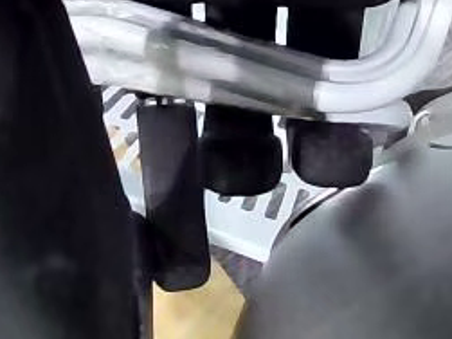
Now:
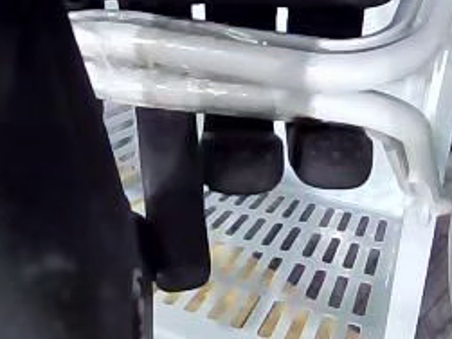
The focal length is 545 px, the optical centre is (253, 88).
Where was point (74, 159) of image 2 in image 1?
on the gripper
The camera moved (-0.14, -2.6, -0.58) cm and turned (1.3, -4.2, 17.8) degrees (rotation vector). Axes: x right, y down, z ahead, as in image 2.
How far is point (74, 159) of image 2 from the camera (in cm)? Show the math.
Match in image 1: it moves with the camera, so can't triangulate
Depth by eye ≈ 6.3 cm
